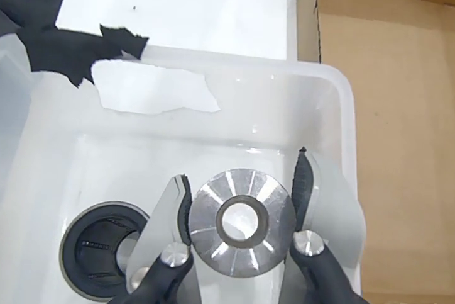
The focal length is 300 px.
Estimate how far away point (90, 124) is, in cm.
23.7
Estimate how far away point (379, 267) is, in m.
0.238
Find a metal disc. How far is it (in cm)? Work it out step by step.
Pixel: (241, 216)
Edge pixels: (226, 274), (256, 171)
Size in pixels = sqrt((256 - 226)^2 + (274 - 171)^2) = 107 px
True size ≈ 4.1 cm
Distance = focal length * true size / size in pixels = 300 * 4.1 / 107 = 11.5 cm
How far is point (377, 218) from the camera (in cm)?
24.9
